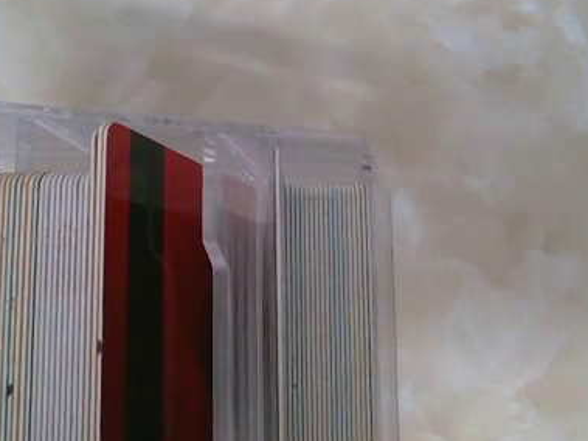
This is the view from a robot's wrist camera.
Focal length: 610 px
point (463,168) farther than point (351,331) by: 2.8in.
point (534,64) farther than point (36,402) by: 4.1in.
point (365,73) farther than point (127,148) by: 3.3in.
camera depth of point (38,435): 3.4in.
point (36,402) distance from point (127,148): 1.6in.
